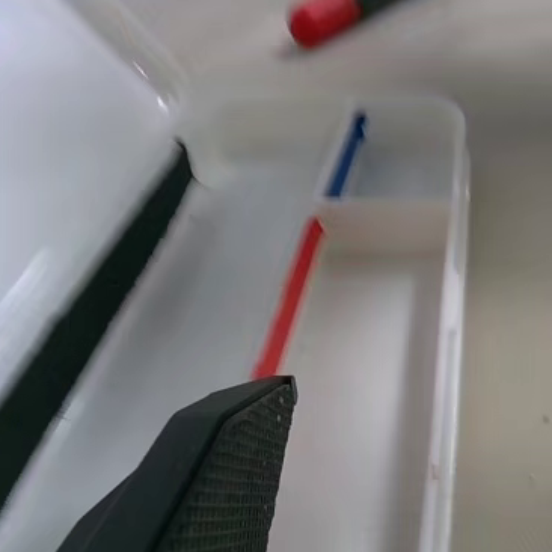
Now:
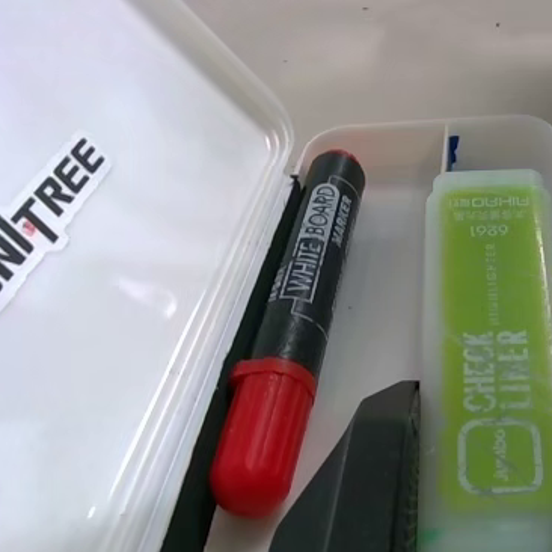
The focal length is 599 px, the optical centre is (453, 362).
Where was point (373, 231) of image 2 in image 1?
[257, 203]
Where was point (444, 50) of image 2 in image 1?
[376, 32]
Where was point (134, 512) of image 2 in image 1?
out of view
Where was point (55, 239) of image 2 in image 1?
out of view
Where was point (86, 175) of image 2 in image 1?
out of view
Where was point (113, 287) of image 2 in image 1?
out of view
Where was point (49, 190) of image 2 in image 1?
out of view
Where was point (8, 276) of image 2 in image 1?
out of view
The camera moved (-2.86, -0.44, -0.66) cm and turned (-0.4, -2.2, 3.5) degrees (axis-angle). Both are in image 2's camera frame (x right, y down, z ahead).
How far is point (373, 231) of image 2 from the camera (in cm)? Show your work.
In image 1: (257, 203)
Lens distortion: small
Without the rotation = (257, 203) rotated by (0.4, 2.2, -3.5) degrees = (272, 212)
Disparity in x = 272 - 373 = -101 px
Pixels from centre = 272 - 453 = -181 px
Depth = (focal length * move right - pixels from centre * move ahead) / disparity = (599 * (-2.86) - (-181) * (-0.66)) / (-101) = (-1713.14 - 119.46) / (-101) = -1832.6 / (-101) = 18.1 cm
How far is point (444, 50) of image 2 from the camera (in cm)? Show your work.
In image 1: (376, 32)
Lens distortion: small
Without the rotation = (376, 32) rotated by (0.4, 2.2, -3.5) degrees = (379, 33)
Disparity in x = 379 - 444 = -65 px
Pixels from centre = 379 - 453 = -74 px
Depth = (focal length * move right - pixels from centre * move ahead) / disparity = (599 * (-2.86) - (-74) * (-0.66)) / (-65) = (-1713.14 - 48.84) / (-65) = -1761.98 / (-65) = 27.1 cm
